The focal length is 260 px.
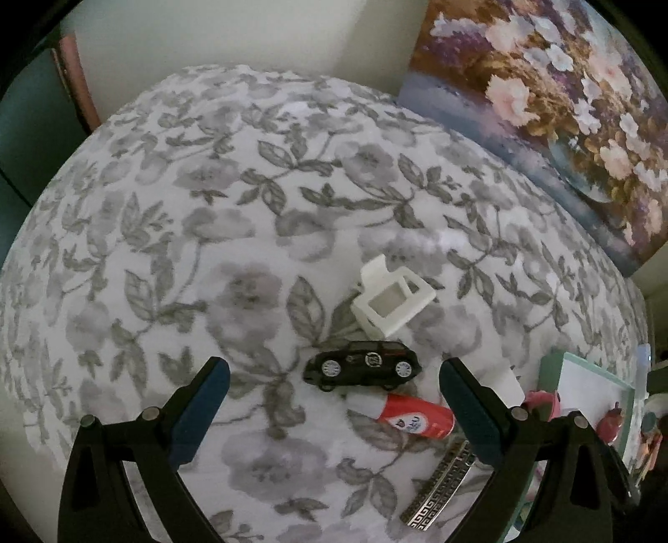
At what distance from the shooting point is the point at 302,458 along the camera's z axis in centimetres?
14.4

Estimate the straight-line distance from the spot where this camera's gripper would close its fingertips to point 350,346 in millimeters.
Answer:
26

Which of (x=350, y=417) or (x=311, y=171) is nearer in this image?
(x=350, y=417)

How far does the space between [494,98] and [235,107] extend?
35.6 centimetres

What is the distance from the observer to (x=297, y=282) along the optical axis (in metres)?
0.188

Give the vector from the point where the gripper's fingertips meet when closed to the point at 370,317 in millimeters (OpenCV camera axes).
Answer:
(24, -16, 27)

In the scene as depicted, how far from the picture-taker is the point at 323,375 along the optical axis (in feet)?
0.450

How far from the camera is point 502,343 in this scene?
18.8 cm

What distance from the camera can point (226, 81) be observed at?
0.302 metres

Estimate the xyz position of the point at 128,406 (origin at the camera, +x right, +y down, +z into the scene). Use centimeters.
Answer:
(-16.0, 9.3, 13.6)

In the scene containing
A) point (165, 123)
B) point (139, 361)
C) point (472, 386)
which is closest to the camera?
point (472, 386)

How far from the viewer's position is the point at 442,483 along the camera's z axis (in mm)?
131

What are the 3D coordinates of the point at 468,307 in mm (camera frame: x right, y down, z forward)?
(115, 17, 197)

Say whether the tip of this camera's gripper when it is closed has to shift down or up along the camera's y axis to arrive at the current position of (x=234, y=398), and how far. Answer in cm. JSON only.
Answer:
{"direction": "down", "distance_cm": 4.1}

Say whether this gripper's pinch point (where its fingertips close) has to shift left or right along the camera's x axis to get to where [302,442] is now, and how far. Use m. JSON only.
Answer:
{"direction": "left", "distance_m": 0.021}

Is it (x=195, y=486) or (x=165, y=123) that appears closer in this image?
(x=195, y=486)

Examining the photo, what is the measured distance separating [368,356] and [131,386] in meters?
0.182

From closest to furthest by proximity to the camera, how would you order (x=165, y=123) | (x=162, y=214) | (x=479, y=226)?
(x=162, y=214)
(x=479, y=226)
(x=165, y=123)

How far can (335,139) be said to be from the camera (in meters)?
0.253

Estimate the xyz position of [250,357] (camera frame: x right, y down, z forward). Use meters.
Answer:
(-0.057, 0.048, 0.165)

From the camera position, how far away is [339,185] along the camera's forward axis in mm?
227

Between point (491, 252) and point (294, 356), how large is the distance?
20.7 cm

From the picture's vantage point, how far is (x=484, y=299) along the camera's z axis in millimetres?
201

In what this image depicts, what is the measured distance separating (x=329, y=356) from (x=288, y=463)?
83mm

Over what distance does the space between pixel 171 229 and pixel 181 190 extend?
0.153 feet

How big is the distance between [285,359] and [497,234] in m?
0.242

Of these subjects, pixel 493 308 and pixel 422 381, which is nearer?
pixel 422 381
